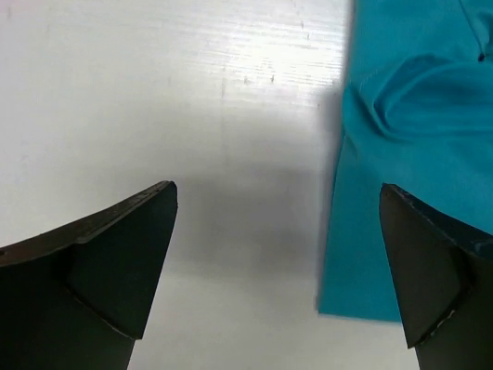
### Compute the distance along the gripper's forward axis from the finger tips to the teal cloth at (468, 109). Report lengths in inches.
Still 3.3 inches.

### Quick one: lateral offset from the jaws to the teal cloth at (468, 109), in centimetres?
From here, 11.7 centimetres right.

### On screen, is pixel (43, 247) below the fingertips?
Yes.

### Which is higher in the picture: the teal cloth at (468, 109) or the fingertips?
The teal cloth at (468, 109) is higher in the picture.

